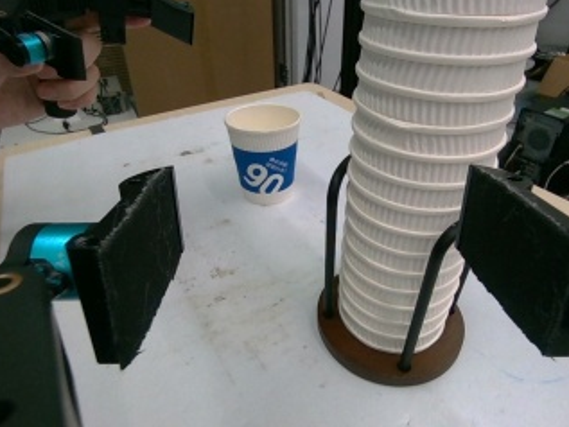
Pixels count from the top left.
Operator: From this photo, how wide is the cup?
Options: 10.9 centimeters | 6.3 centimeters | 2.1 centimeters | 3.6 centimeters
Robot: 6.3 centimeters
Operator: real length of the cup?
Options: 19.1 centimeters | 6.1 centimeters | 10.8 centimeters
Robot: 10.8 centimeters
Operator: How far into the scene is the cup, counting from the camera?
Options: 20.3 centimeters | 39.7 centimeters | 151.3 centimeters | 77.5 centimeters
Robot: 39.7 centimeters
